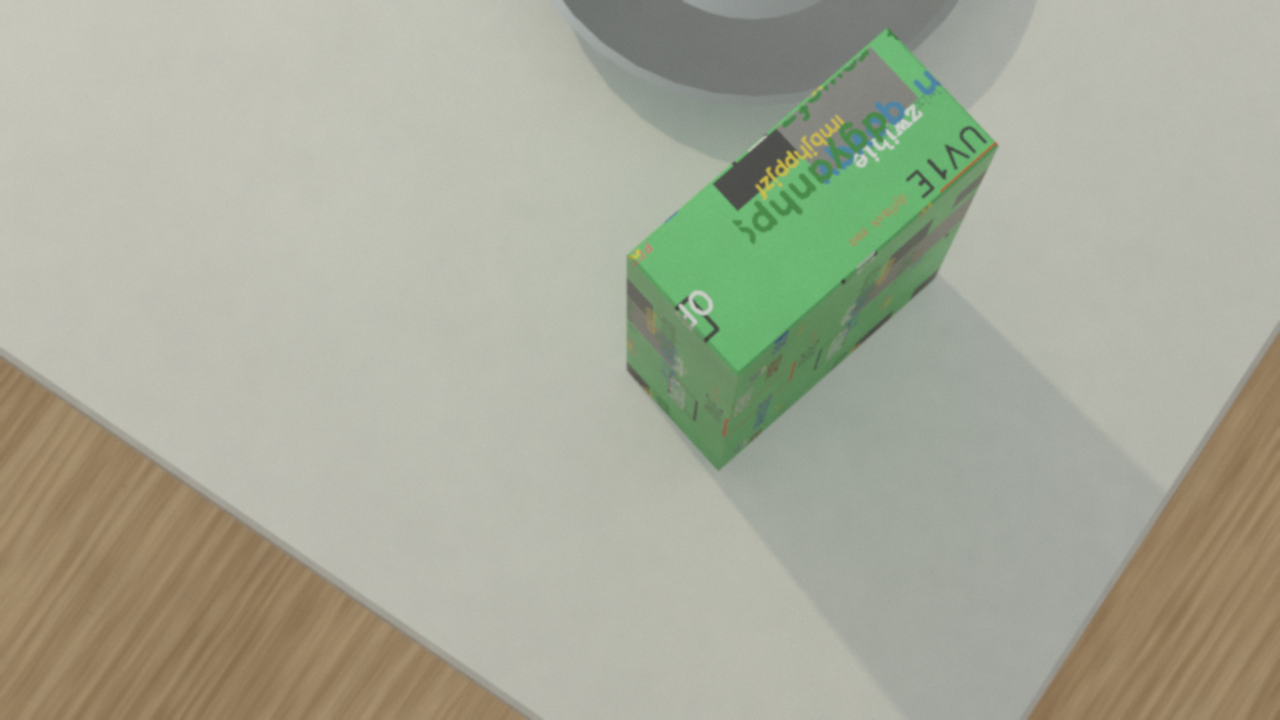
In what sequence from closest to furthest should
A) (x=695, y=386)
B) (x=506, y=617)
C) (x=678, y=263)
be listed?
1. (x=678, y=263)
2. (x=695, y=386)
3. (x=506, y=617)

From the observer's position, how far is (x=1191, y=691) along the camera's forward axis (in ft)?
4.906

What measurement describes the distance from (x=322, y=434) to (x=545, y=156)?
10.9 centimetres

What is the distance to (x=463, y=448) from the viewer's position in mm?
901

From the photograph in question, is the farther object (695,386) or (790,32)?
(790,32)

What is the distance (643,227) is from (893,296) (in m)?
0.091

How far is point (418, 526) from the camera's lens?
89.7 cm

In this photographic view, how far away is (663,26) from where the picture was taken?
914 millimetres

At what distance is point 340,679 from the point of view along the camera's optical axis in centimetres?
149.5

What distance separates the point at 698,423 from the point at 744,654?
0.077 m

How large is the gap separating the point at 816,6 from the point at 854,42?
21 mm

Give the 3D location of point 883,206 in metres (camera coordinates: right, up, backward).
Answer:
(0.061, 0.038, -0.749)

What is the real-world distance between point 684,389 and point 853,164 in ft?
0.356

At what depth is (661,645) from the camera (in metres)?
0.890

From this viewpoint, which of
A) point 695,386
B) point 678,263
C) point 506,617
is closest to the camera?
point 678,263

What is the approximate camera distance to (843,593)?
0.893m

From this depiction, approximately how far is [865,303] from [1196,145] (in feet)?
0.508

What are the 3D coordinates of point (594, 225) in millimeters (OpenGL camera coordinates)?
(-14, 41, -914)

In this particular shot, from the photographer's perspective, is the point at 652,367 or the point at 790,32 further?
the point at 790,32

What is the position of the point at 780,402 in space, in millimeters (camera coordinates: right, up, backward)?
(41, -12, -869)

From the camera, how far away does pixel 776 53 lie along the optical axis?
0.912 metres

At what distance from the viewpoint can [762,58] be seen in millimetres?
910
